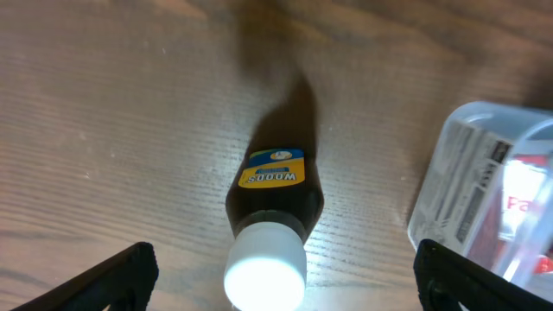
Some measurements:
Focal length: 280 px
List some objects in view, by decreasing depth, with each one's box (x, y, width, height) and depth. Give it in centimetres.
1. red and white packet: [499, 141, 54, 133]; 15.5 cm
2. clear plastic container: [408, 102, 145, 199]; 13.4 cm
3. brown medicine bottle: [225, 148, 98, 163]; 12.7 cm

